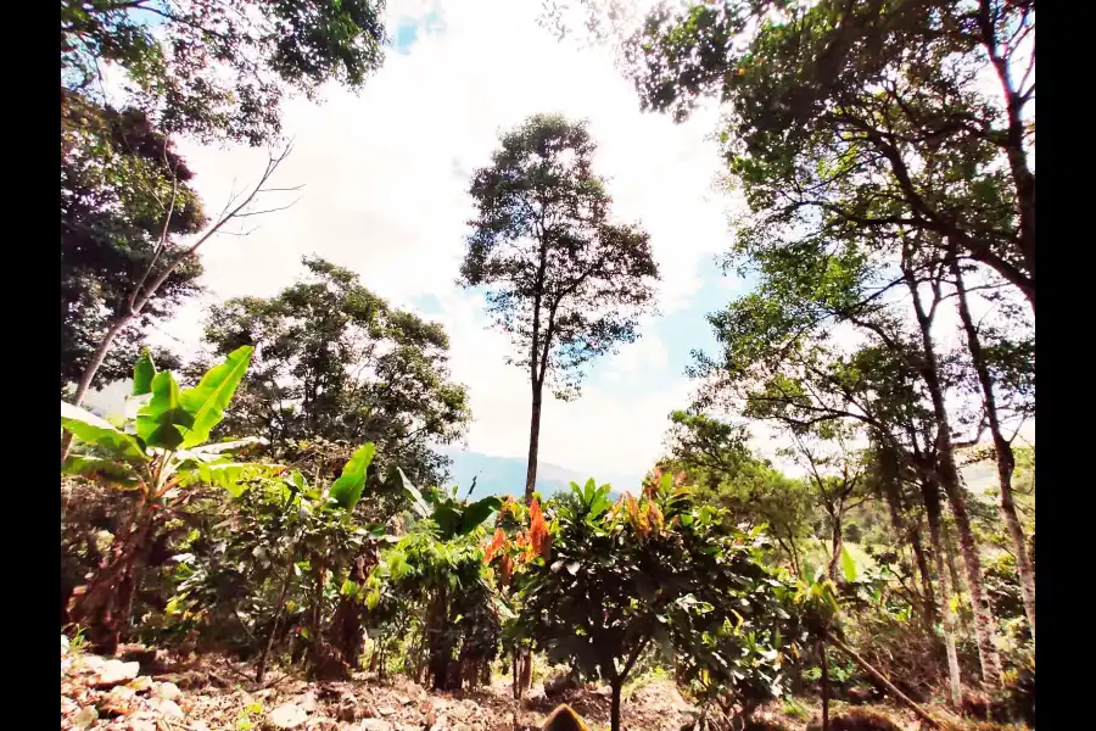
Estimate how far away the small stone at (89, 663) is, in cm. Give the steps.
Endpoints: (73, 660), (106, 661)
Real span ≈ 10.4 cm
Span in pixels = √((106 - 73)² + (661 - 660)²) = 33 px
Focal length ≈ 410 px
Distance = focal length · real span / span in pixels = 410 · 10.4 / 33 = 129.2 cm
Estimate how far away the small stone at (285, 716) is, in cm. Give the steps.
Endpoints: (267, 716), (308, 716)
Real span ≈ 15.4 cm
Span in pixels = 308 - 267 = 41 px
Distance = focal length · real span / span in pixels = 410 · 15.4 / 41 = 154.0 cm
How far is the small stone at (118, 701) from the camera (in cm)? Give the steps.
Endpoints: (96, 704), (133, 704)
Real span ≈ 10.5 cm
Span in pixels = 133 - 96 = 37 px
Distance = focal length · real span / span in pixels = 410 · 10.5 / 37 = 116.4 cm
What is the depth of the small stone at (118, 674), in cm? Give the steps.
Endpoints: (91, 678), (139, 666)
Real span ≈ 15.7 cm
Span in pixels = √((139 - 91)² + (678 - 666)²) = 49 px
Distance = focal length · real span / span in pixels = 410 · 15.7 / 49 = 131.4 cm
